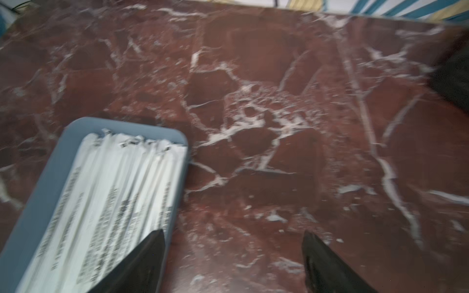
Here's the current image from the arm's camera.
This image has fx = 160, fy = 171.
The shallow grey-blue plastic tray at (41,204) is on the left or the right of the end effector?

Left.

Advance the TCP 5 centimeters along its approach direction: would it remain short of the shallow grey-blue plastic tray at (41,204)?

Yes.

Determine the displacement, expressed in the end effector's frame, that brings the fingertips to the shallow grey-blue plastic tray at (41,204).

27.2 centimeters left, 8.9 centimeters down and 10.9 centimeters forward.

